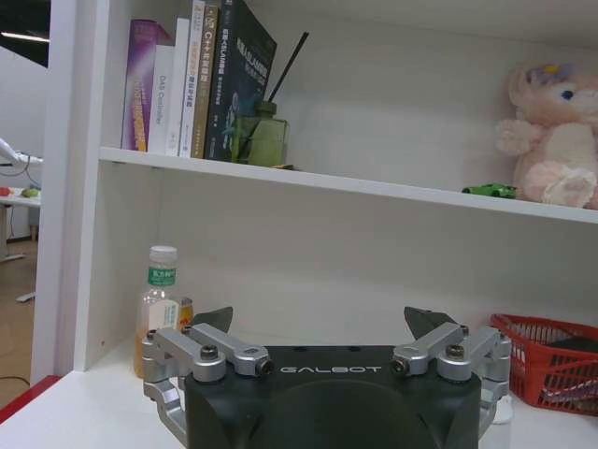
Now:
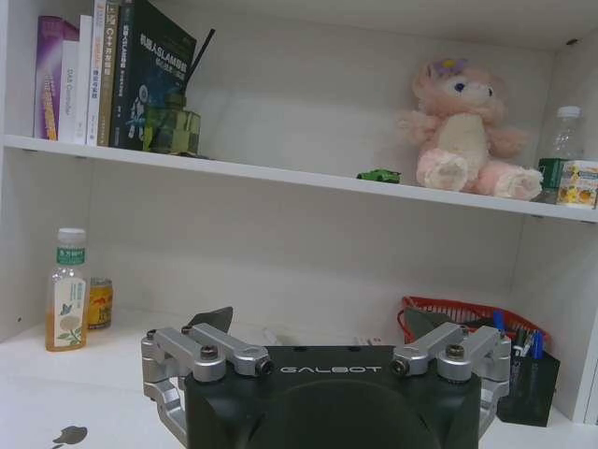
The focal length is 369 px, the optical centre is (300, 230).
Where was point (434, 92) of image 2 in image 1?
[536, 99]
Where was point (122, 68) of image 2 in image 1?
[220, 75]
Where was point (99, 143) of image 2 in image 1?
[193, 155]
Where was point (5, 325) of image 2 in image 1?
[91, 349]
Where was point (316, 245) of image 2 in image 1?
[398, 260]
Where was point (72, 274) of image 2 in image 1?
[163, 296]
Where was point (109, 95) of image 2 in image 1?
[206, 104]
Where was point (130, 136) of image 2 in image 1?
[224, 146]
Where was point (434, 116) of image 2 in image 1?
[538, 125]
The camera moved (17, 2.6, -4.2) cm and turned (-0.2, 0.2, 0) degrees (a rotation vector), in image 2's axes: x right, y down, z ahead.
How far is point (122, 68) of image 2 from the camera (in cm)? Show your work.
Match in image 1: (220, 75)
Lens distortion: small
Without the rotation = (220, 75) rotated by (0.2, -0.2, 0) degrees = (219, 73)
Parallax in x = 219 − 122 = 97 px
Pixels from centre = 219 − 300 = -81 px
Depth = (focal length × move right − pixels from centre × move ahead) / parallax = (369 × 17 − (-81) × (-4.2)) / 97 = (6273 − 340.2) / 97 = 5932.8 / 97 = 61.2 cm
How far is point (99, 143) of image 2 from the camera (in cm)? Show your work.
Match in image 1: (193, 155)
Lens distortion: small
Without the rotation = (193, 155) rotated by (0.2, -0.2, 0) degrees = (192, 154)
Parallax in x = 192 − 99 = 93 px
Pixels from centre = 192 − 300 = -108 px
Depth = (focal length × move right − pixels from centre × move ahead) / parallax = (369 × 17 − (-108) × (-4.2)) / 93 = (6273 − 453.6) / 93 = 5819.4 / 93 = 62.6 cm
